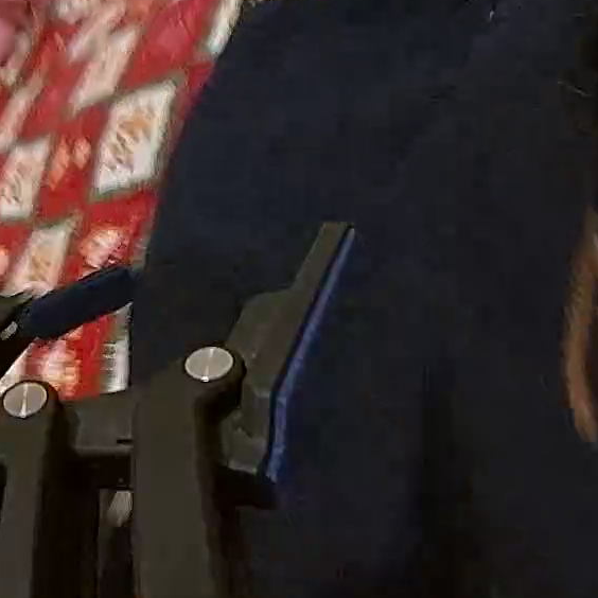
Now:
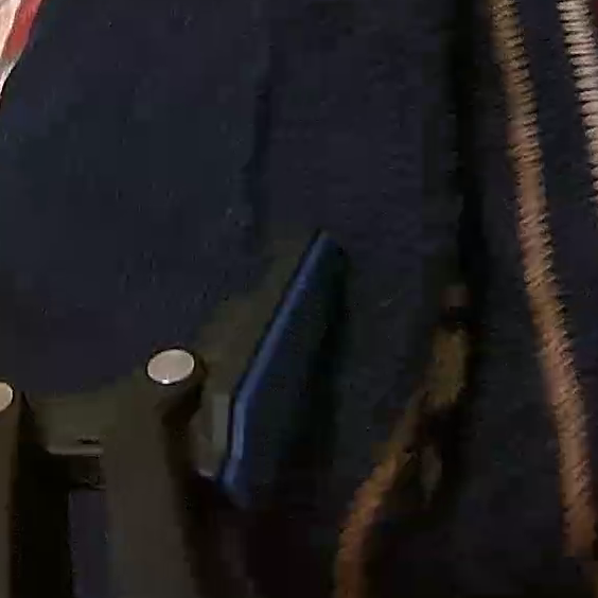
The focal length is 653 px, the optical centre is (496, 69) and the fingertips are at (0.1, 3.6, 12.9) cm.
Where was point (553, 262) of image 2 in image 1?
out of view
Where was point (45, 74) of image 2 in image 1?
[236, 105]
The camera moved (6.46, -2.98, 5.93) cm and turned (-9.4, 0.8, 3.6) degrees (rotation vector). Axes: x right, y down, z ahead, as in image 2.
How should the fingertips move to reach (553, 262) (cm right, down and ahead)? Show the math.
Match in image 1: out of view, so can't triangulate
Estimated depth ≈ 13.1 cm
Right of the camera = (x − centre x) × depth ÷ focal length = (553 − 496) × 13.1 ÷ 653 = 1.1 cm
Down from the camera = (y − centre y) × depth ÷ focal length = (262 − 69) × 13.1 ÷ 653 = 3.9 cm
From the fingertips = (right, down, depth) − fingertips = (1.1, 3.9, 13.1) − (0.1, 3.6, 12.9) = (1.0, 0.3, 0.2) cm
Between the fingers? yes
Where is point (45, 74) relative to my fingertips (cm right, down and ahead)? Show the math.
Match in image 1: (236, 105)
Lens distortion: too large to triangulate
Estimated depth ≈ 21.1 cm
Right of the camera ≈ -17.7 cm
Down from the camera ≈ 0.2 cm
From the fingertips = (right, down, depth) − fingertips = (-17.7, 0.2, 21.1) − (0.1, 3.6, 12.9) = (-17.8, -3.4, 8.2) cm
Between the fingers? no
